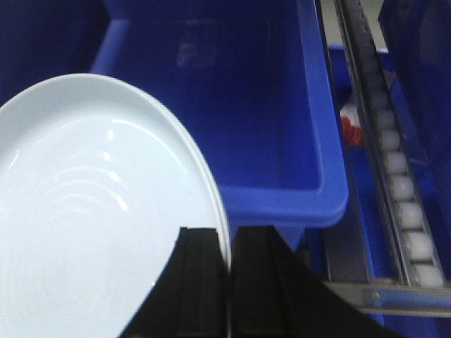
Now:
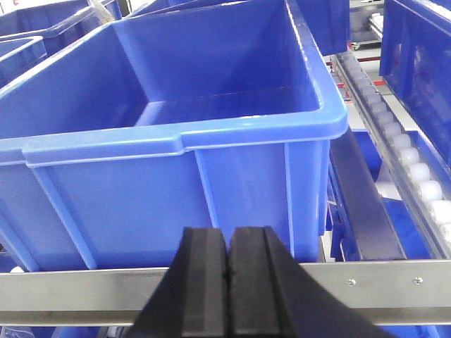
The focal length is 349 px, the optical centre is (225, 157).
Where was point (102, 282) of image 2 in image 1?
hidden
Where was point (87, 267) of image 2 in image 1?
hidden
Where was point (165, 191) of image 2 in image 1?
hidden
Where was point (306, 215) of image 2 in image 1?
hidden
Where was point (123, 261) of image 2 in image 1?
hidden
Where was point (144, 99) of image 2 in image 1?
[105, 18]
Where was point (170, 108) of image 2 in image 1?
[138, 36]
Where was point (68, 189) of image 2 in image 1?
hidden
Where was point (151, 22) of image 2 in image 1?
out of view
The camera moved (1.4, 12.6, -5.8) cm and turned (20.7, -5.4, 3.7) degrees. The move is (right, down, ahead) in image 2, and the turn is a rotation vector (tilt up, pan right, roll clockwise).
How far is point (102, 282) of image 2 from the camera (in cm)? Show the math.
Match in image 1: hidden, so can't triangulate
Depth by eye ≈ 35.3 cm
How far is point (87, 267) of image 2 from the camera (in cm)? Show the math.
Match in image 1: hidden, so can't triangulate
Depth by eye ≈ 36.6 cm
